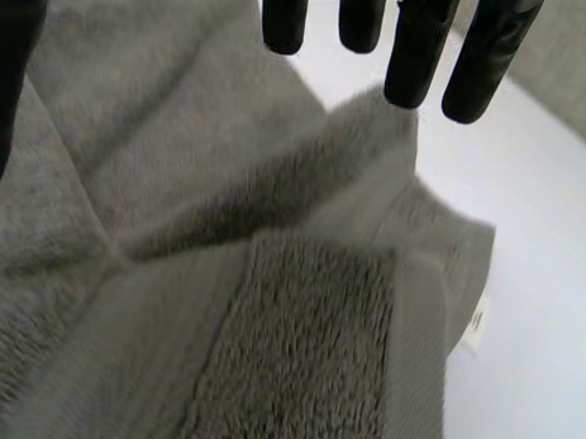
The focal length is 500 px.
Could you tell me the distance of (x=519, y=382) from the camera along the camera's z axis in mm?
322

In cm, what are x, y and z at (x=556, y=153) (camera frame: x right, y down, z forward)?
(26.4, -6.6, 51.5)

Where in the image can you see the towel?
(246, 340)

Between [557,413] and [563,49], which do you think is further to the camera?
[563,49]

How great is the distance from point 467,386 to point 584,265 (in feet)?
0.576

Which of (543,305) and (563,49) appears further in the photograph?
(563,49)

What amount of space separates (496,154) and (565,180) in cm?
8.3

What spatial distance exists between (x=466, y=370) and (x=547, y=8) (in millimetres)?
442

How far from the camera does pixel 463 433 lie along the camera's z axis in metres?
0.290

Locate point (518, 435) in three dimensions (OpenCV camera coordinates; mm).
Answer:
(133, 129, 301)

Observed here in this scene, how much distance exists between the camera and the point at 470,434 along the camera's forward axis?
0.291 m

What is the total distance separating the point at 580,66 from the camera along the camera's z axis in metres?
0.556

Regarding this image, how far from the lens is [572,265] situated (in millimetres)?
405

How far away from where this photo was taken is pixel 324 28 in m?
0.479

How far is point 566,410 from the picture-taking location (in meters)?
0.323

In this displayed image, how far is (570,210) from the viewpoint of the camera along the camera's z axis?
45.5 centimetres

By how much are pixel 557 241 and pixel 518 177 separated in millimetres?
66
